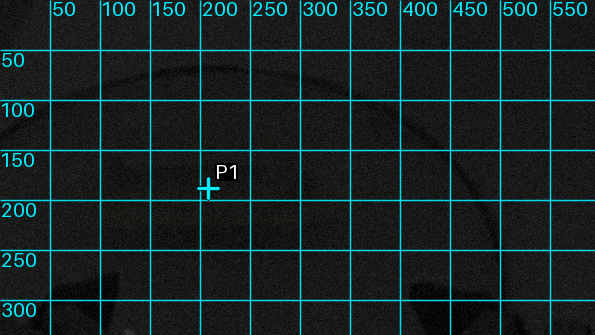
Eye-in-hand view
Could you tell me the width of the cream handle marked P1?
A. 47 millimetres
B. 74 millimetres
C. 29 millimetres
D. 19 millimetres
A.

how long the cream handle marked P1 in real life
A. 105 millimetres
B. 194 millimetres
A.

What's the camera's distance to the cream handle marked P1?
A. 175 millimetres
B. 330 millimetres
B.

